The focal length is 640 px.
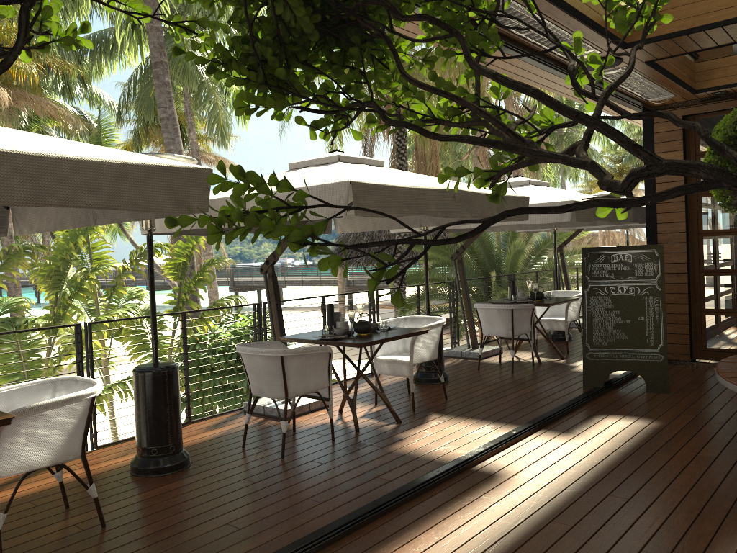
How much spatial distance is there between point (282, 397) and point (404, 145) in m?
11.4

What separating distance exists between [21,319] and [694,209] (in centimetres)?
960

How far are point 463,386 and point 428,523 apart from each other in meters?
3.37

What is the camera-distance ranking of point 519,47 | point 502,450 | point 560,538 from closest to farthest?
point 560,538 < point 502,450 < point 519,47

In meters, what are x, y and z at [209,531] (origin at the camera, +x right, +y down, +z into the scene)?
(-0.84, 1.41, 3.38)

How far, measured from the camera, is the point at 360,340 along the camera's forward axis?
503cm

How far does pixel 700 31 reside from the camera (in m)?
4.74

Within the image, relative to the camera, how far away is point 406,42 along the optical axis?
1148 millimetres

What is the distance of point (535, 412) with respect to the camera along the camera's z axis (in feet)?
18.0

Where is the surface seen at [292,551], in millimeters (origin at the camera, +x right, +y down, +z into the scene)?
(-362, 1370, 3040)

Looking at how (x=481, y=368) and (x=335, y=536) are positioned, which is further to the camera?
(x=481, y=368)

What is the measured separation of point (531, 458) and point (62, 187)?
3.34m

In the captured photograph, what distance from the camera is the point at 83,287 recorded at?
921 centimetres

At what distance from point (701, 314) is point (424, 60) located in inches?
289

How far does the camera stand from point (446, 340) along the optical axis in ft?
77.9

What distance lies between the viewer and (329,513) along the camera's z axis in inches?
140

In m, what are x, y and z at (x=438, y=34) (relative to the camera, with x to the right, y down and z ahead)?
(0.12, -0.40, 1.11)

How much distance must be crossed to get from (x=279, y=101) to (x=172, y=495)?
3.53m

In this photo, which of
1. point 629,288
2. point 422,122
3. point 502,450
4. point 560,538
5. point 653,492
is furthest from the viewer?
point 629,288

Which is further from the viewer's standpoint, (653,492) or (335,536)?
(653,492)

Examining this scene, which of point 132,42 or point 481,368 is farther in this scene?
point 132,42

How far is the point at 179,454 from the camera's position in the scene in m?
4.40

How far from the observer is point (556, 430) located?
494 centimetres
